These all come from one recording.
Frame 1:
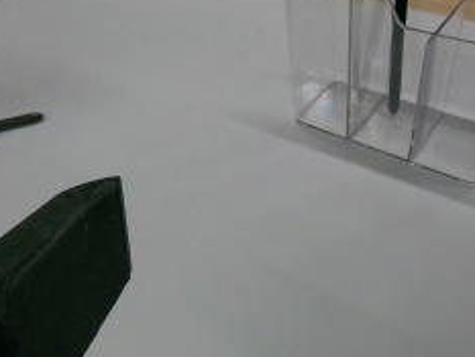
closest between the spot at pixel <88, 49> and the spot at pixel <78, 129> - The spot at pixel <78, 129>.
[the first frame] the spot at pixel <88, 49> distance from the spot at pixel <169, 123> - 15.3 cm.
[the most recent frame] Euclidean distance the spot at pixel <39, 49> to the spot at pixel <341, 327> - 37.7 cm.
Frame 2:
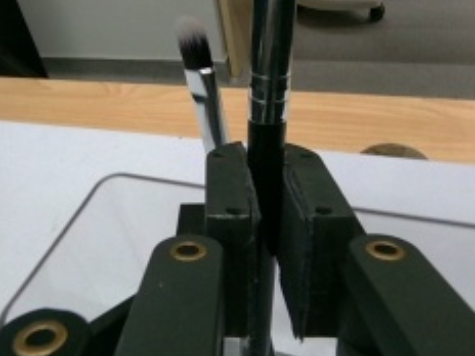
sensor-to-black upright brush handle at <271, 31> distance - 8.2 cm.
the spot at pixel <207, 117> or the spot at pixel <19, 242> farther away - The spot at pixel <19, 242>.
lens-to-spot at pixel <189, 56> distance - 10.5 cm.
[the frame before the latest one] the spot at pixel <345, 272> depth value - 21.2 cm.
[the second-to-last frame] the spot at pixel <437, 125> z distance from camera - 22.4 cm.
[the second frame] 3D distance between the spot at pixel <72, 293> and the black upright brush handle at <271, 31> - 9.7 cm.
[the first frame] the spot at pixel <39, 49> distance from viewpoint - 42.9 cm.
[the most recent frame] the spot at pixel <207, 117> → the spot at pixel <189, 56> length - 2.0 cm.
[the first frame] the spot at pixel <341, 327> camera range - 19.3 cm.
